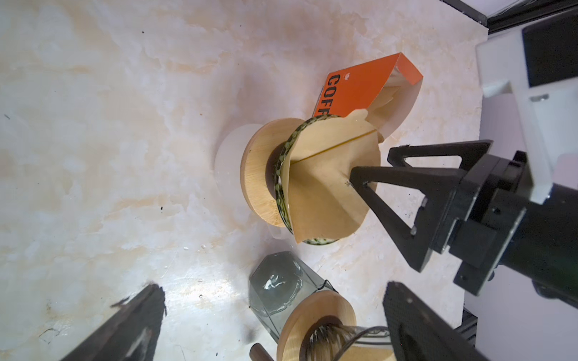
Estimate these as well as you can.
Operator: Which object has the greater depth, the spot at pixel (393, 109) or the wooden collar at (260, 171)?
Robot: spot at pixel (393, 109)
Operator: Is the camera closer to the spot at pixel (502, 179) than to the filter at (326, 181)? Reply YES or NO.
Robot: YES
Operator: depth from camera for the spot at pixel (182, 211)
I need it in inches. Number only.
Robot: 10.9
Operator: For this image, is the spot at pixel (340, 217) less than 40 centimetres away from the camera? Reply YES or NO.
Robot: YES
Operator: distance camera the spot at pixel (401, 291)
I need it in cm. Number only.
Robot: 9.2
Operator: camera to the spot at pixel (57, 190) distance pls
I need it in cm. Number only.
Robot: 21.4
